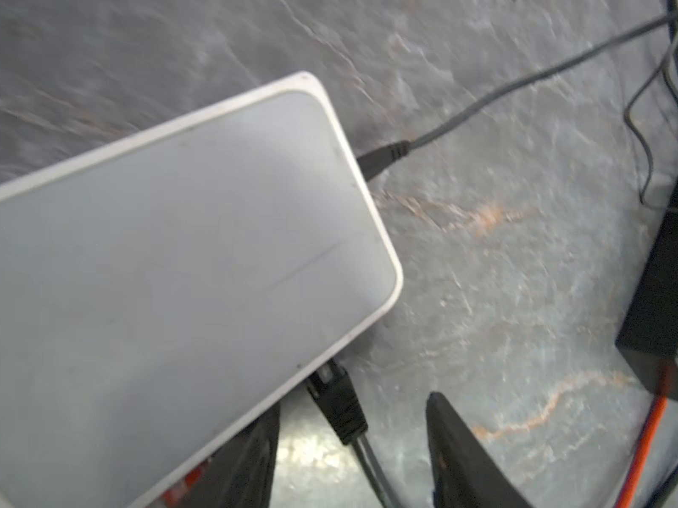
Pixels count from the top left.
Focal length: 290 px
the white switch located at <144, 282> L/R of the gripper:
left
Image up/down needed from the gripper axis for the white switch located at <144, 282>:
up
